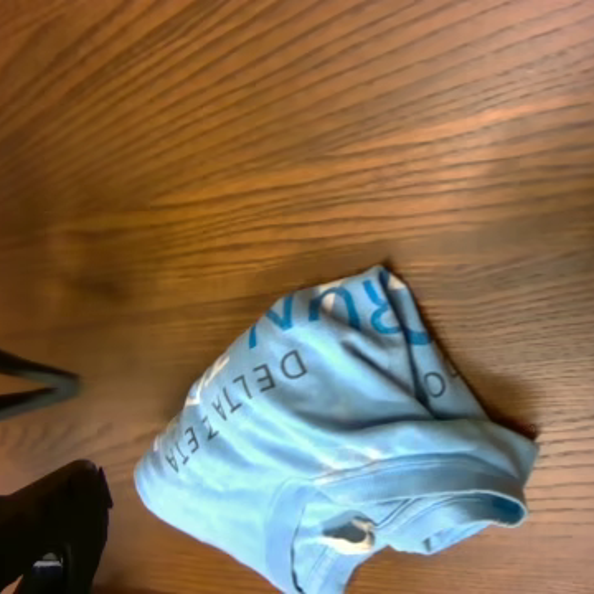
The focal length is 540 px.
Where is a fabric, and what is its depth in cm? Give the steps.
Pixel: (330, 456)
Edges: (233, 343), (402, 550)
Span in pixels = √((402 − 233)² + (550 − 343)²) = 267 px
Physical span ≈ 15.3 cm
Distance from the camera = focal length × physical span / span in pixels = 540 × 15.3 / 267 = 30.9 cm
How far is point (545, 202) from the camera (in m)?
0.258
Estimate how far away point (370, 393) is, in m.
0.286
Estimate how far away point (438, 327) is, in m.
0.302
